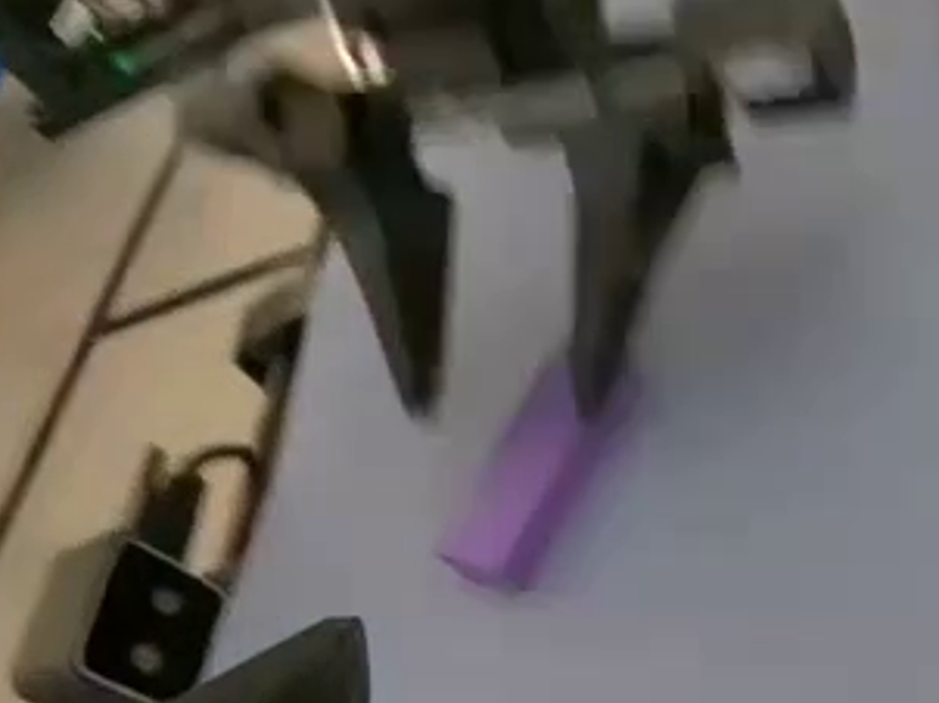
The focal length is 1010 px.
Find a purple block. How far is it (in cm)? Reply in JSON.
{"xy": [555, 446], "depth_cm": 27.2}
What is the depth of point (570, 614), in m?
0.26
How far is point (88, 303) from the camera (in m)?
2.45
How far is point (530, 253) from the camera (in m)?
0.35
